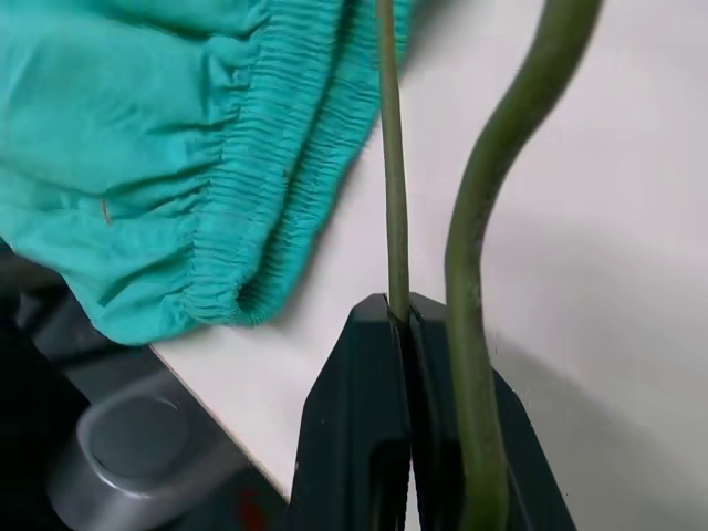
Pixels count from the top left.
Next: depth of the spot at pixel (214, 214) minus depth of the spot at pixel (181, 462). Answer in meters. about -0.179 m
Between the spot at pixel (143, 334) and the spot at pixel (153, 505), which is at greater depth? the spot at pixel (153, 505)
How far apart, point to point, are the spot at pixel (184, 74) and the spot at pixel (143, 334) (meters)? about 0.087 m
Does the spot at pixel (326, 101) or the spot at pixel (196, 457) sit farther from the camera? the spot at pixel (196, 457)
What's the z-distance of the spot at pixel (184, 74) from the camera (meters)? about 0.135 m
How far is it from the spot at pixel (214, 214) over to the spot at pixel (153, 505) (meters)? about 0.257 m
